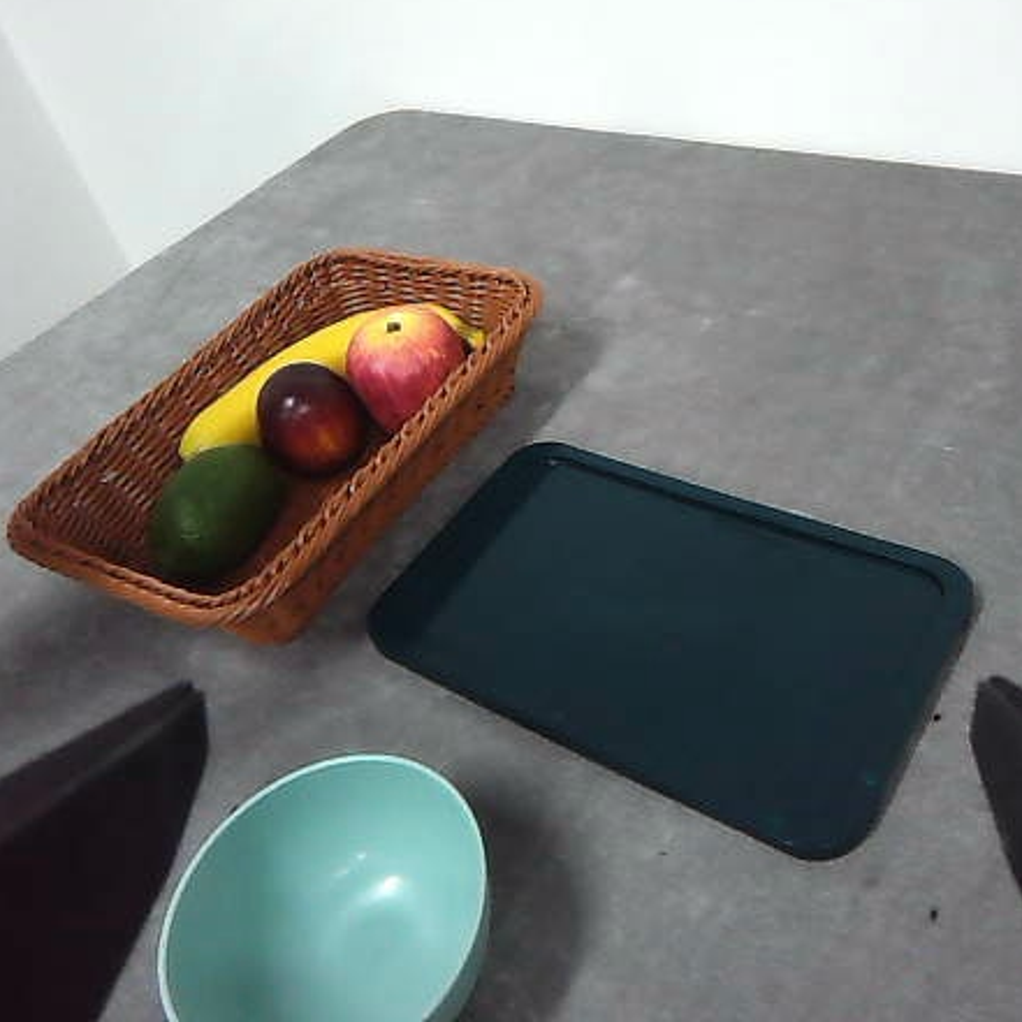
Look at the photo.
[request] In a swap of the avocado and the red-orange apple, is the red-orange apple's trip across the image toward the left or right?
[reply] Left.
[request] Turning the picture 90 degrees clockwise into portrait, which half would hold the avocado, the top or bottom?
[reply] Top.
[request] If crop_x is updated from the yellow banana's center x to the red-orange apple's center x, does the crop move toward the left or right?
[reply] Right.
